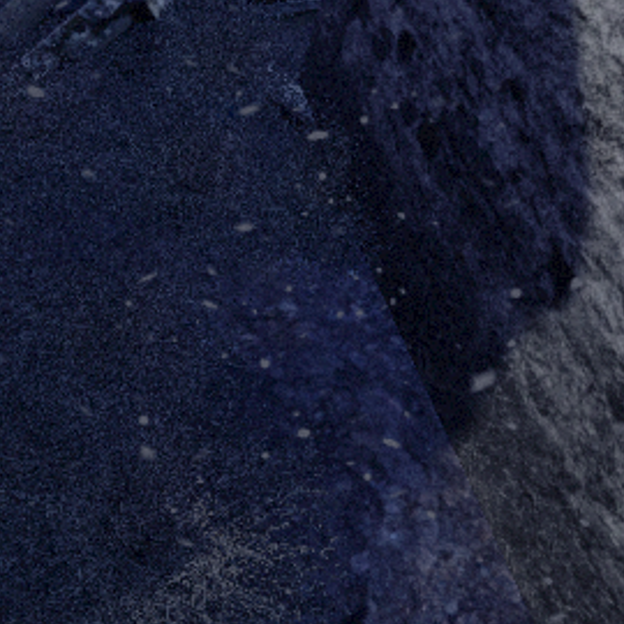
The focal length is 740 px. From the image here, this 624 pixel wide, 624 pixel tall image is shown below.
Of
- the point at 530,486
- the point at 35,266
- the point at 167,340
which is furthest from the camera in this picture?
the point at 35,266

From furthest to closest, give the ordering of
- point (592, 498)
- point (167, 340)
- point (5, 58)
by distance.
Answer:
point (5, 58) → point (167, 340) → point (592, 498)

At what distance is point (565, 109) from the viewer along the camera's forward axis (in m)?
2.49

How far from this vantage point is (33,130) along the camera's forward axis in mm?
3742

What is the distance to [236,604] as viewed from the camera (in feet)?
9.49

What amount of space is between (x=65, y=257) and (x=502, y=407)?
2.10m

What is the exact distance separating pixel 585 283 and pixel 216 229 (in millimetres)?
2054

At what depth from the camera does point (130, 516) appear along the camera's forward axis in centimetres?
301

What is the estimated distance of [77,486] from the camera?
293cm

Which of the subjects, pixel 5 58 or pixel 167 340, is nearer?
pixel 167 340

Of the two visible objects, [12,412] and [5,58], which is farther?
[5,58]

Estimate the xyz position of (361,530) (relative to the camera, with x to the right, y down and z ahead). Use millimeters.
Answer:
(231, 870, 3325)

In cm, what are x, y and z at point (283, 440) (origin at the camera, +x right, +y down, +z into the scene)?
(-10, 49, 325)

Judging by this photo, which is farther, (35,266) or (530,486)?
(35,266)

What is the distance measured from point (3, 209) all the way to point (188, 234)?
0.84m

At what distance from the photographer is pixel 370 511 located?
3.38 m

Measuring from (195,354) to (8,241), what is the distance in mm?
974

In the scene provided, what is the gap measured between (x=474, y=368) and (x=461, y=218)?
67cm

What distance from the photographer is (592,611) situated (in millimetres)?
2878

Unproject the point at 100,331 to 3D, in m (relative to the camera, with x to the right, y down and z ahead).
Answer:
(-0.81, 0.04, 3.13)

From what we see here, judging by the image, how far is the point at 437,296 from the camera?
354 centimetres

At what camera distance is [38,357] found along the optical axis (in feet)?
9.90

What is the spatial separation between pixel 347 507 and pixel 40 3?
3.23 meters
